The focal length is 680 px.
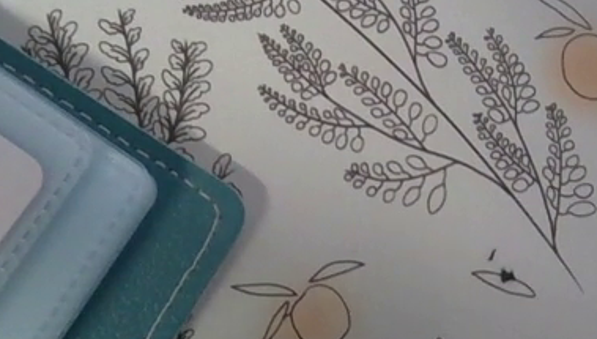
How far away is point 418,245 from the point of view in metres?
0.104

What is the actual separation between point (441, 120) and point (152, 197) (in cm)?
4.7

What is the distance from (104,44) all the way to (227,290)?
0.133ft

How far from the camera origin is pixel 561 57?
0.360ft

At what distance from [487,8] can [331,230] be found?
0.145 feet

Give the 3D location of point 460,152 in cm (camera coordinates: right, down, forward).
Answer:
(2.6, -0.3, 10.6)

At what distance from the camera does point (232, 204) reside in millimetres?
101

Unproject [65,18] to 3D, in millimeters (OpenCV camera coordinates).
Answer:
(-34, -22, 101)

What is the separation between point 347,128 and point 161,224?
0.032 metres

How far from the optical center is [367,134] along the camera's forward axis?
10.5cm

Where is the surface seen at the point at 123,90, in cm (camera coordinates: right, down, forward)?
(-2.6, -1.1, 10.1)

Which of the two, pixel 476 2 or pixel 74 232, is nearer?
pixel 74 232

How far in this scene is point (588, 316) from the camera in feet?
0.349

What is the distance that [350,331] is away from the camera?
4.01 inches

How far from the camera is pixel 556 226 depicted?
107 millimetres

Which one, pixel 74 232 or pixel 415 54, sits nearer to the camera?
pixel 74 232

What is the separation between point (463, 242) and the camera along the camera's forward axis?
0.105 meters

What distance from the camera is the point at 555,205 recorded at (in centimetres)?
10.7

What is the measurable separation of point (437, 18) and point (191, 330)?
0.061m
